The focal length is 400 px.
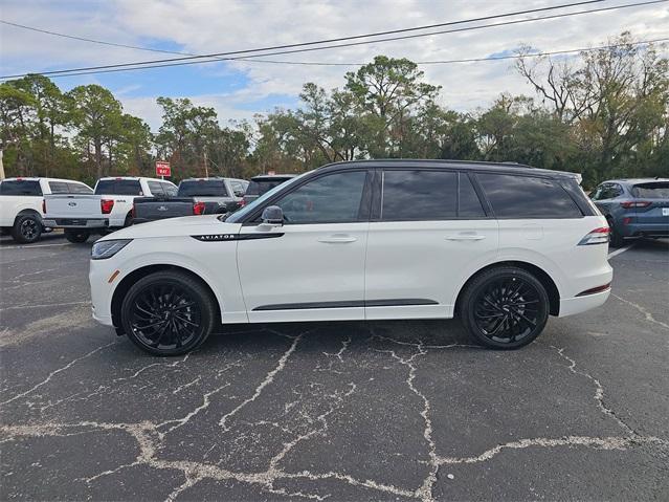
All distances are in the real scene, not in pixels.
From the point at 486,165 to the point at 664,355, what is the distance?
235 cm

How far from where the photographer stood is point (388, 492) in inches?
83.0

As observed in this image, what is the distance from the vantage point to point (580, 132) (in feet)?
119

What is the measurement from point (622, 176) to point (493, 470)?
133ft

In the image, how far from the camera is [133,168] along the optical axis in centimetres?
4781

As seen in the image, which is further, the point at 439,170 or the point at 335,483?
the point at 439,170

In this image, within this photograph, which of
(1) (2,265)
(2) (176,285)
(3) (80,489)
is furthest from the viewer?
(1) (2,265)

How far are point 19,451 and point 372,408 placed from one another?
2.21m

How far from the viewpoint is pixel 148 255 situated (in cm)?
353

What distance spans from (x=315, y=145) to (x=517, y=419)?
36546mm

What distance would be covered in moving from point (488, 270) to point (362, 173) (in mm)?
1463

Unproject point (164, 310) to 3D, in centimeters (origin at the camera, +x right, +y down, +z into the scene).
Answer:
(-152, 54, 362)

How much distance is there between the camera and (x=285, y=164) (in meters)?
43.9

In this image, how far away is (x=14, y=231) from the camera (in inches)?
432

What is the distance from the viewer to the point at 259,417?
9.04 ft

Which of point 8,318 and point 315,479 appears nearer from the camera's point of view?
point 315,479

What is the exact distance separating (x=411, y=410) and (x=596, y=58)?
42.6 meters

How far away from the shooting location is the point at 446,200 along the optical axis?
3.72 m

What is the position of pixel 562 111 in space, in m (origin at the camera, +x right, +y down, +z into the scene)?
(22.78, -13.90, 40.19)

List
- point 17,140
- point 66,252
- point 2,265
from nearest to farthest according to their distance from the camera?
point 2,265
point 66,252
point 17,140

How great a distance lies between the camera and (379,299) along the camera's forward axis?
3644 mm

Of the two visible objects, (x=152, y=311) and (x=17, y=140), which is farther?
(x=17, y=140)

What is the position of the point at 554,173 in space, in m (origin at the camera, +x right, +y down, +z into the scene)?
(2.14, -0.76, 3.93)
